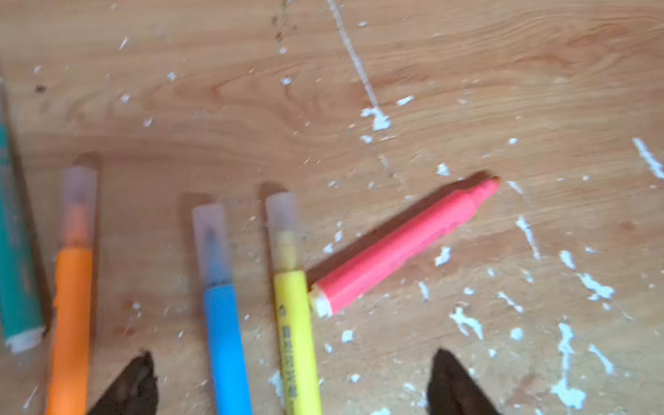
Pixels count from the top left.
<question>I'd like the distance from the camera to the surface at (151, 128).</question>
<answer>about 22.1 cm</answer>
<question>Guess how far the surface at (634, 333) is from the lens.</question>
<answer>about 26.8 cm</answer>
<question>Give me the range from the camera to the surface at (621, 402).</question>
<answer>about 25.8 cm</answer>
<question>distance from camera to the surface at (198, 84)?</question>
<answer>about 23.1 cm</answer>
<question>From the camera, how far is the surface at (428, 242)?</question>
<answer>about 23.7 cm</answer>
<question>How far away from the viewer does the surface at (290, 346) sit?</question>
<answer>about 20.9 cm</answer>
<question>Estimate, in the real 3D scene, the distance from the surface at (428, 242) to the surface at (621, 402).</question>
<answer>about 12.3 cm</answer>
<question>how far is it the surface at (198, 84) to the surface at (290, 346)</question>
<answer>about 13.4 cm</answer>
